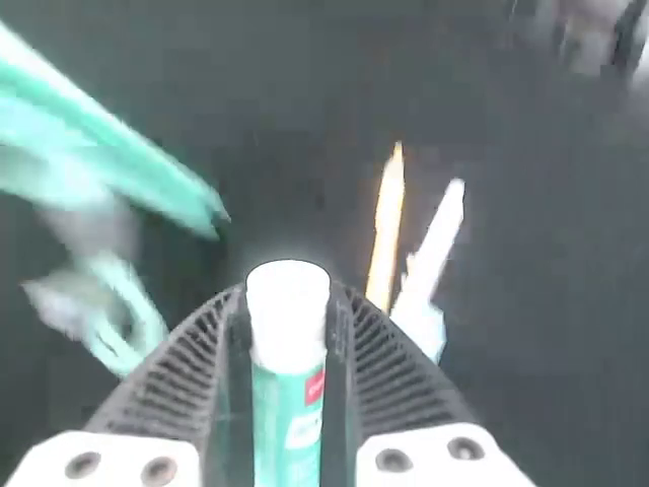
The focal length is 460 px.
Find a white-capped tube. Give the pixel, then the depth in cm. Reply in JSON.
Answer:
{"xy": [289, 407], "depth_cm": 13.1}

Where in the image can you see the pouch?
(113,152)

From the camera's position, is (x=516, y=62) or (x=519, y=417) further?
(x=516, y=62)

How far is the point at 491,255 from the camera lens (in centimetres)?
30.7

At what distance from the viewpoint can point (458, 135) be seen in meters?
0.329

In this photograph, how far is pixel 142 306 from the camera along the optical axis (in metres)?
0.252

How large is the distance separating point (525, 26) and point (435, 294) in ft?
0.783

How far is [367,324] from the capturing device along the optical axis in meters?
0.114

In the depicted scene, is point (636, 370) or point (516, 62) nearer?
point (636, 370)

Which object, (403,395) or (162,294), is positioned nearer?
(403,395)

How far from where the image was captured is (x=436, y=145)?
32.3 cm

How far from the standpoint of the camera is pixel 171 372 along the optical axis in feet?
0.314

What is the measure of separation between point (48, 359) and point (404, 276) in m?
0.205

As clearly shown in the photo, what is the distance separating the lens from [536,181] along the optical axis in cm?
33.0

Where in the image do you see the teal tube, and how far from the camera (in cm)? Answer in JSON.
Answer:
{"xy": [289, 366], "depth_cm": 12.5}

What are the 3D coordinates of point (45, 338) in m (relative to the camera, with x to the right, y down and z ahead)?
(-0.144, 0.053, 0.243)

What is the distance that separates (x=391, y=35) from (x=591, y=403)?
11.23 inches

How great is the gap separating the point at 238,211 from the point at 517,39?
0.263m

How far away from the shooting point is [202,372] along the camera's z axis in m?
0.096

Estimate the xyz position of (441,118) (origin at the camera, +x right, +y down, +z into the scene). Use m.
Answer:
(0.088, -0.085, 0.331)
